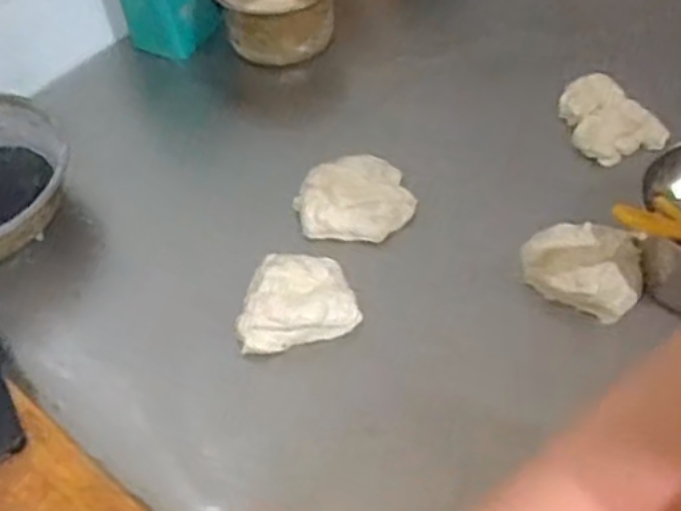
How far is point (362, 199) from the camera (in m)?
0.747
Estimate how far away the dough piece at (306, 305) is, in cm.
70.2
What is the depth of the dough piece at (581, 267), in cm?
70.1
